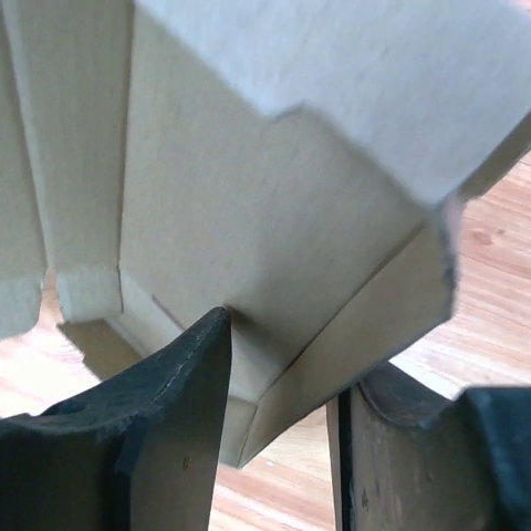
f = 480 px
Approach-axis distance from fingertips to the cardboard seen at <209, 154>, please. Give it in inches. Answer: Measured along the approach axis, the fingertips are short of the cardboard seen at <209, 154> by 0.2 inches.
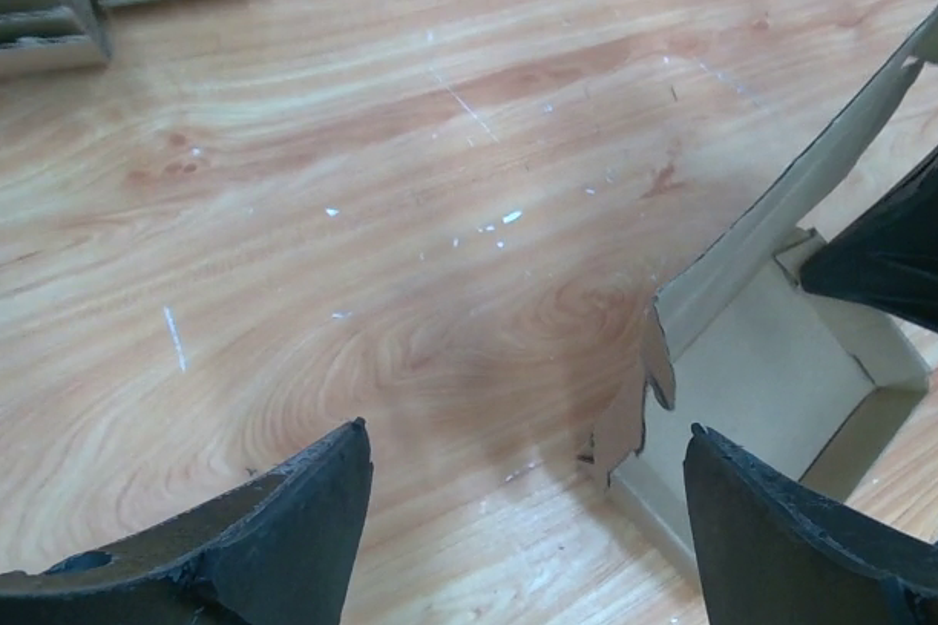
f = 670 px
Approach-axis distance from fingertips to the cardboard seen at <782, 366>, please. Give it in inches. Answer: Measured along the approach axis, the fingertips are short of the cardboard seen at <782, 366> by 4.1 inches.
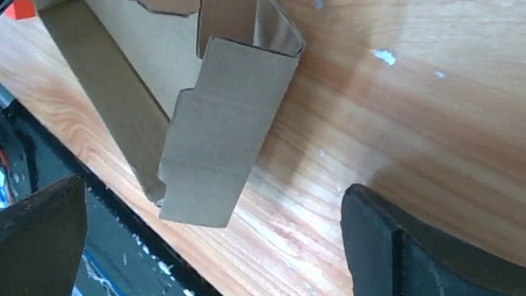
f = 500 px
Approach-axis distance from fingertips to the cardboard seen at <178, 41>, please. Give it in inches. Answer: Measured along the approach axis, the fingertips are short of the cardboard seen at <178, 41> by 2.8 inches.
